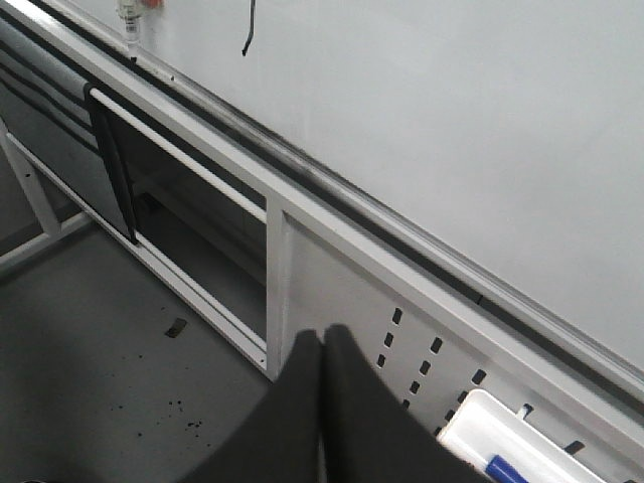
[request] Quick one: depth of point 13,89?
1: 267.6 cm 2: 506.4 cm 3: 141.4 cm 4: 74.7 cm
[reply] 4
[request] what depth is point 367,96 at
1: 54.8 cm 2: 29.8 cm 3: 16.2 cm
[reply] 2
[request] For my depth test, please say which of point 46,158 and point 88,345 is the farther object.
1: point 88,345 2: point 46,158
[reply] 1
